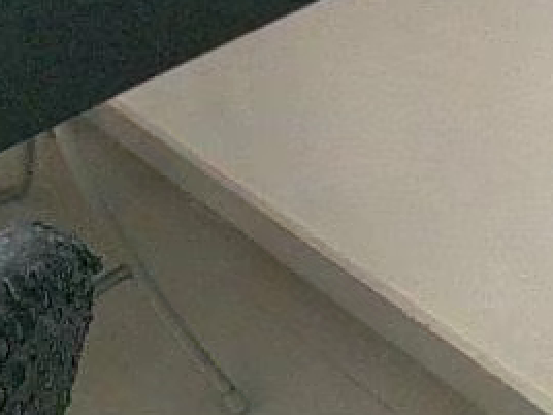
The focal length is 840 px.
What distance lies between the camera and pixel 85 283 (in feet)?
0.33

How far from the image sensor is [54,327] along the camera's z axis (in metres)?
0.09

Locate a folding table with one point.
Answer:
(184, 335)

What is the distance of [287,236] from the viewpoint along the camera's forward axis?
3.656ft

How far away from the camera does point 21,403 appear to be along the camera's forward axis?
78 millimetres

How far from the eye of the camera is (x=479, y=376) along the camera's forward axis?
959mm

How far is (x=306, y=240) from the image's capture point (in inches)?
42.68

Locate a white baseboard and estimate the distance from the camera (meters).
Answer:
(452, 364), 0.984 meters
